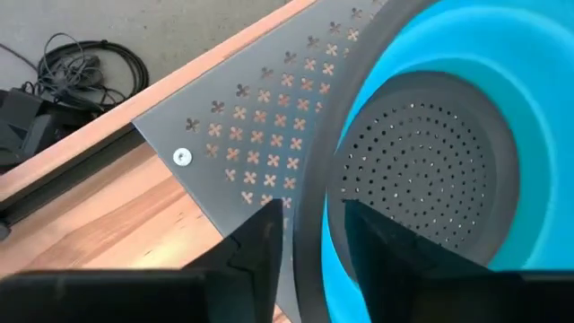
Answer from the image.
**Please tell me the depth of the spot at 452,38 as seen from the camera. (in mm)**
146 mm.

**does the camera sit more than 300 mm from the spot at 552,126**
No.

**Tell me how far into the scene the spot at 372,266 sits, measured from the camera. (in mm)**
80 mm.

**From where the camera stands, is the spot at 21,250 or the spot at 214,155 closer?**
The spot at 214,155.

